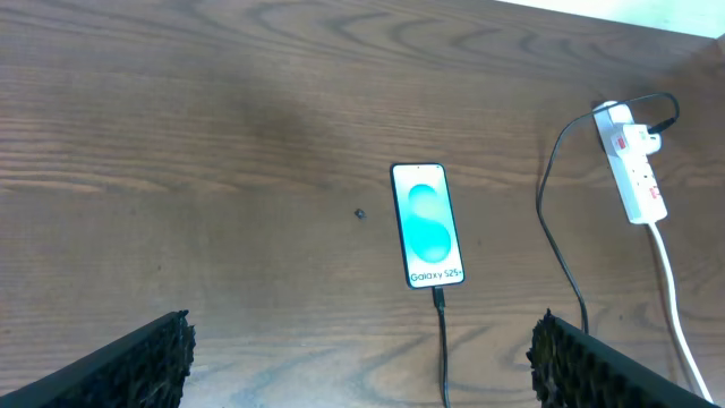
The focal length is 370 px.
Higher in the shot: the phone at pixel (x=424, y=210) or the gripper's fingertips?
The phone at pixel (x=424, y=210).
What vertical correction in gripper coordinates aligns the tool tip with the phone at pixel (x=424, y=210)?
Down: 14.2 cm.
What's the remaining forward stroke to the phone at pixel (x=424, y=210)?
34.9 cm.
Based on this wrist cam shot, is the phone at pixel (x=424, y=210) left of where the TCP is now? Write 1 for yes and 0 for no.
0
